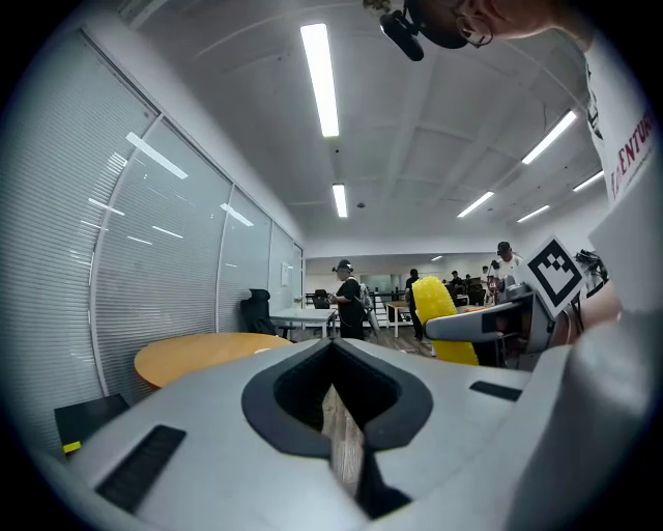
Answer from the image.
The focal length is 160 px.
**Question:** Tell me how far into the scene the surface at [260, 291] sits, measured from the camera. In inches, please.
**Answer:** That's 73.9 in.

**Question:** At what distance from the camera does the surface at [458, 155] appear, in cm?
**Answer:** That's 227.7 cm.

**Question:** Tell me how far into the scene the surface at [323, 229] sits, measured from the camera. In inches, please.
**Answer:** Roughly 179.7 in from the viewpoint.

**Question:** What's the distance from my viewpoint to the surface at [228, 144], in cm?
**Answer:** I'd estimate 138.1 cm.

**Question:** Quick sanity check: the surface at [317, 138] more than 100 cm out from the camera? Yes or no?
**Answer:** yes

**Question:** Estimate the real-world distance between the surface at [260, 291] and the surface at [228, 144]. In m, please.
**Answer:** Close to 1.856 m.

